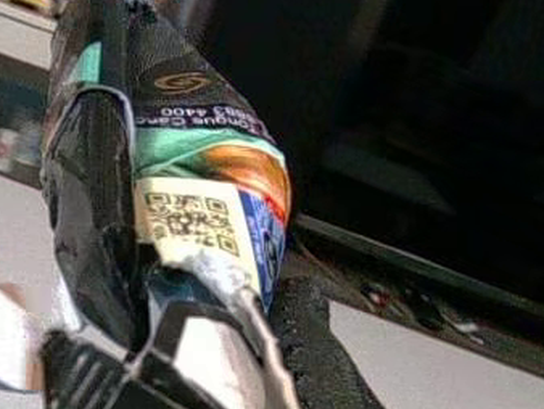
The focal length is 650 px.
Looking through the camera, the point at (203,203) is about 8.5cm away.
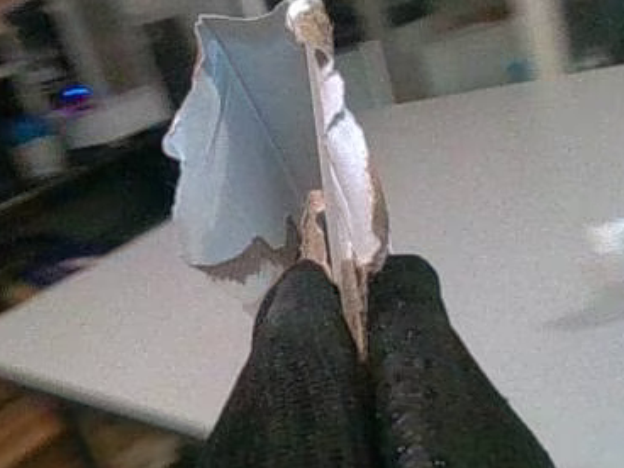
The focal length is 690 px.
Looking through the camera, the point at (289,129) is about 13.0cm away.
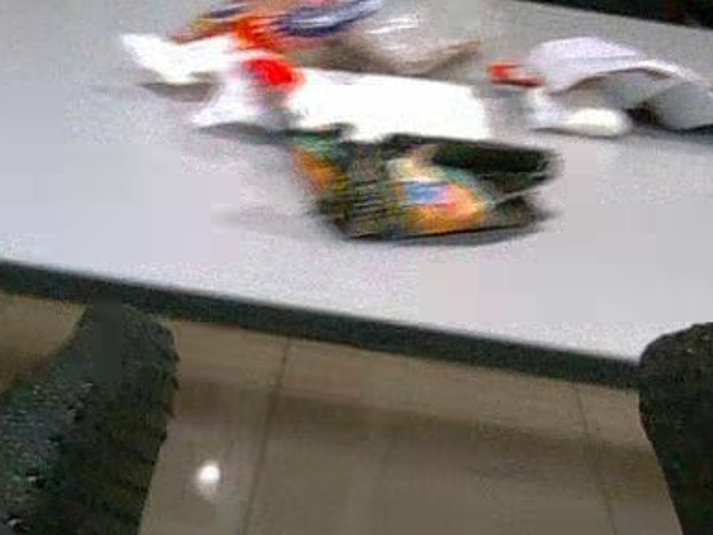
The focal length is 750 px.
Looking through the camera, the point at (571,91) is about 50.1cm away.
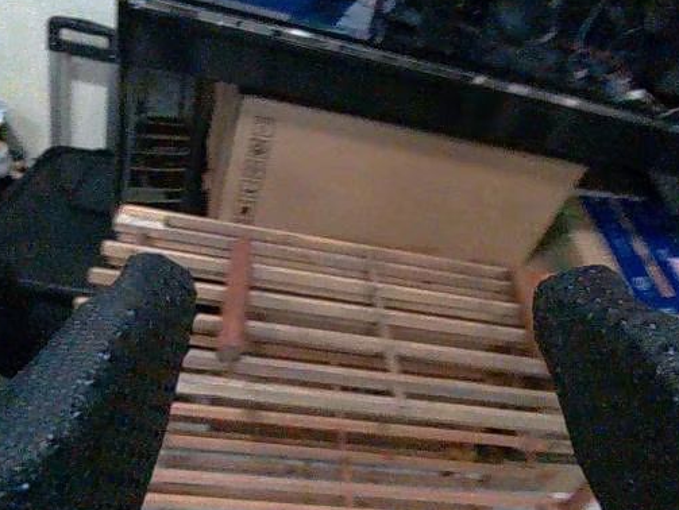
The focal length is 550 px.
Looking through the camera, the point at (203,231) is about 61.6cm away.
